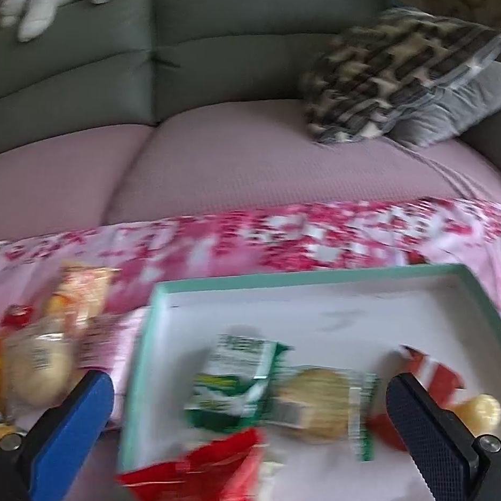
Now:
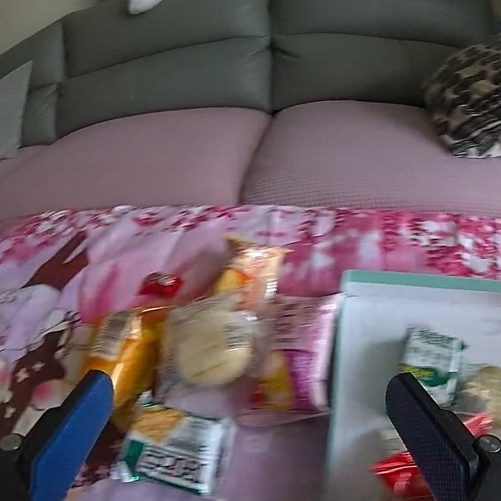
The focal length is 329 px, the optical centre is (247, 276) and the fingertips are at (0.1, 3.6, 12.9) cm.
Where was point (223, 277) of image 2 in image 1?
[50, 303]
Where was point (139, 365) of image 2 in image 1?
out of view
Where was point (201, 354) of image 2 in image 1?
[25, 376]
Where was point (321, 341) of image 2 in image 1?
[119, 357]
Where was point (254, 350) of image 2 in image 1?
[65, 369]
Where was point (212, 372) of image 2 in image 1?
[36, 391]
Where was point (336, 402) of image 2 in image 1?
[136, 415]
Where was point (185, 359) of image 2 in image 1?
[17, 382]
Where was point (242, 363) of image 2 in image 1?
[57, 382]
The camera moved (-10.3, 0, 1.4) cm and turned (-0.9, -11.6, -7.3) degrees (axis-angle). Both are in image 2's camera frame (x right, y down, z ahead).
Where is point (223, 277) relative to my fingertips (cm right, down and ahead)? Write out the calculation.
In image 1: (50, 303)
Lens distortion: too large to triangulate
Estimated depth: about 27.4 cm
Right of the camera = (x - centre x) * depth / focal length = (223 - 247) * 27.4 / 329 = -2.0 cm
Down from the camera = (y - centre y) * depth / focal length = (277 - 276) * 27.4 / 329 = 0.1 cm
From the fingertips = (right, down, depth) - fingertips = (-2.0, 0.1, 27.4) - (0.1, 3.6, 12.9) = (-2.1, -3.5, 14.5) cm
Is that point where the fingertips would close? no
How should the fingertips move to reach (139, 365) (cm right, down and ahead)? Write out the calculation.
In image 1: out of view, so can't triangulate
Estimated depth: about 22.7 cm
Right of the camera: about -7.9 cm
Down from the camera: about 6.6 cm
From the fingertips = (right, down, depth) - fingertips = (-7.9, 6.6, 22.7) - (0.1, 3.6, 12.9) = (-8.0, 3.0, 9.8) cm
Is that point where the fingertips would close? no
